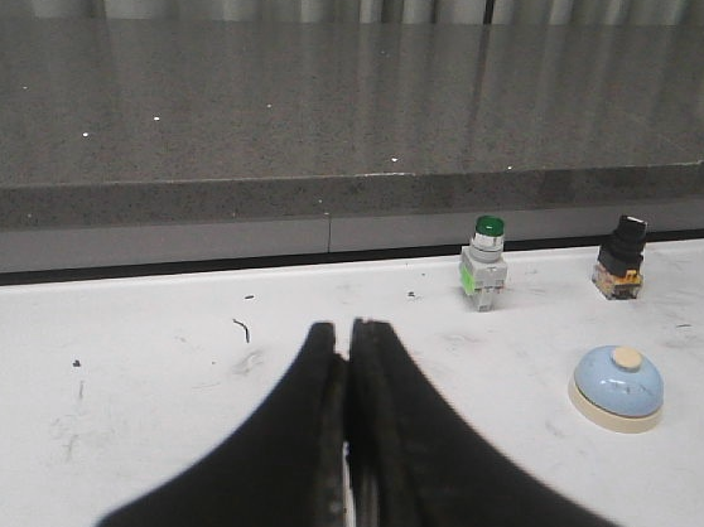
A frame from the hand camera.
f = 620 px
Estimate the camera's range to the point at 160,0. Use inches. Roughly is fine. Maybe 42 inches.
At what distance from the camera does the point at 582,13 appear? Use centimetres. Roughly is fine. Looks like 119 centimetres.
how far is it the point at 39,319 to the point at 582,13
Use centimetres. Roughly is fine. The distance is about 112 centimetres.
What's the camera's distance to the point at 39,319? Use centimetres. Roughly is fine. About 51 centimetres from the camera.
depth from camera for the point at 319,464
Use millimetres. About 72 millimetres from the camera.
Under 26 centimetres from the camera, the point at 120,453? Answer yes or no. no
